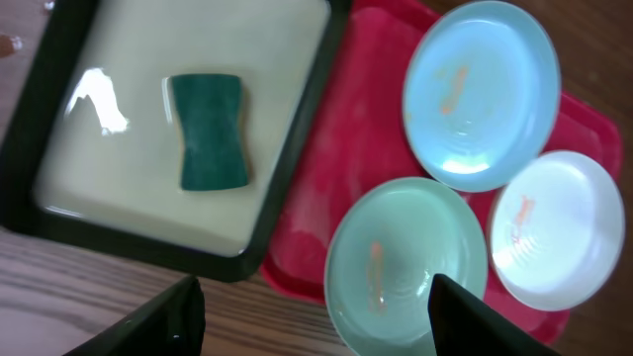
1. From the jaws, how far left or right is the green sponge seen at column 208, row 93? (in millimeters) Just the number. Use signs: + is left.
+82
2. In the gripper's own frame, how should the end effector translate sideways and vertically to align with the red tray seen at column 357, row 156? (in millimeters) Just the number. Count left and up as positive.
-40, -46
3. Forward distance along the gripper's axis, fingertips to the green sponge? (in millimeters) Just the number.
176
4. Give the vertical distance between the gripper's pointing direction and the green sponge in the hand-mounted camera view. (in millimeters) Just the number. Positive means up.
+24
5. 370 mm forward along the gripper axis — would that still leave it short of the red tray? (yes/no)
no
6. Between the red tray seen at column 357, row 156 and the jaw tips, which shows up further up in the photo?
the red tray seen at column 357, row 156
